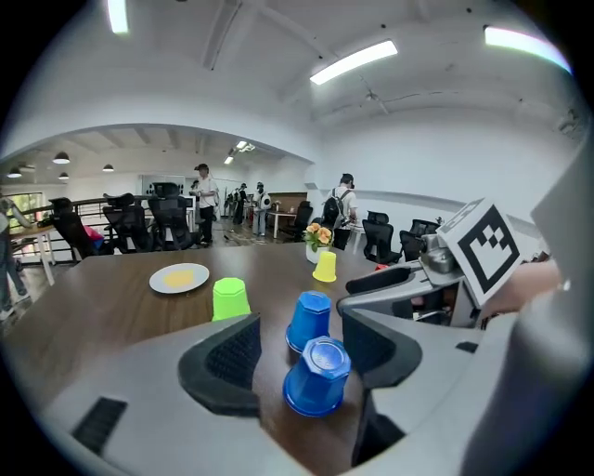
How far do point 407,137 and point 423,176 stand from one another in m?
0.74

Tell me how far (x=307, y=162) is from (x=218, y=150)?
11.915 feet

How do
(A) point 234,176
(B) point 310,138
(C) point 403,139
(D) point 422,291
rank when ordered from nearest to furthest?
(D) point 422,291
(C) point 403,139
(B) point 310,138
(A) point 234,176

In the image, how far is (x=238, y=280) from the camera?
0.22 metres

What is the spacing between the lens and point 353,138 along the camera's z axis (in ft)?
7.91

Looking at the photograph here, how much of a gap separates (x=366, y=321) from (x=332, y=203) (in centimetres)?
190.9

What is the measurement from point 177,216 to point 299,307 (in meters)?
1.80

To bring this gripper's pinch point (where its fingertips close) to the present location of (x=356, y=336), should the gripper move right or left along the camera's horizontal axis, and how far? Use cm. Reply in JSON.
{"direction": "right", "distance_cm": 2.4}

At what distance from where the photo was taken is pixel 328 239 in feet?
1.66

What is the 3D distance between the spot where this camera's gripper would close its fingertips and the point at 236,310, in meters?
0.14

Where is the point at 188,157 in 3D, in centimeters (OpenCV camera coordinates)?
(-383.6, -289.6, 368.1)

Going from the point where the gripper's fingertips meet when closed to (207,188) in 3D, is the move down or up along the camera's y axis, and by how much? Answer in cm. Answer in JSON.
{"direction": "up", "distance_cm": 98.1}

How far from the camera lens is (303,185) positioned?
3.73 m

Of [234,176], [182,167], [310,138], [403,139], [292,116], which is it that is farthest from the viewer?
[234,176]

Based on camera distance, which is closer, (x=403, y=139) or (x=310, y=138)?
(x=403, y=139)

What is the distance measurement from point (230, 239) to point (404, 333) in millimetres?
3718

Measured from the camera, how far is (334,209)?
6.021 ft

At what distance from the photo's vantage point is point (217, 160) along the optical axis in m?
4.29

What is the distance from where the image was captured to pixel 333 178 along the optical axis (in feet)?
9.60

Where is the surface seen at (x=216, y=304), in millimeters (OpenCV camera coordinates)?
(-122, 93, 178)

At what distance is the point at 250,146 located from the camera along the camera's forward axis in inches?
149.24

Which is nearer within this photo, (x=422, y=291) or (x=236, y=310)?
(x=422, y=291)

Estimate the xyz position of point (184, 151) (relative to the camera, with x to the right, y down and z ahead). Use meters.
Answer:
(-3.946, -3.082, 3.492)

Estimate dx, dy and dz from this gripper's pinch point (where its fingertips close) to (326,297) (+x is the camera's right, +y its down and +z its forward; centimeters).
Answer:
(3.1, 3.1, 8.9)

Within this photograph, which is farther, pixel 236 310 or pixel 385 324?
pixel 236 310

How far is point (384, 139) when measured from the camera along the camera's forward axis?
1965 mm

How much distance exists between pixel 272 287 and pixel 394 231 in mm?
2483
